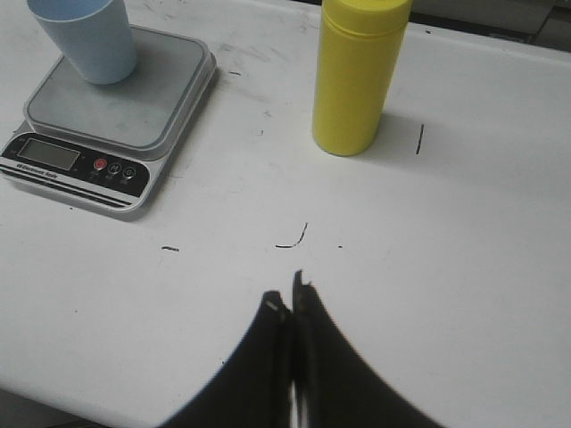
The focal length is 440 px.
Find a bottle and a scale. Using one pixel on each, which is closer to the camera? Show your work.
Bottle: pixel (361, 35), depth ≈ 29.6 cm
Scale: pixel (92, 147), depth ≈ 40.8 cm
Comparison: 29.6 < 40.8
Closer to the camera: bottle
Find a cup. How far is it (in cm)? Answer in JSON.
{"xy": [90, 30], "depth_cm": 35.5}
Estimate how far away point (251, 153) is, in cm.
42.9
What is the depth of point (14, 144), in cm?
41.0
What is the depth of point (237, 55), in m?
0.495
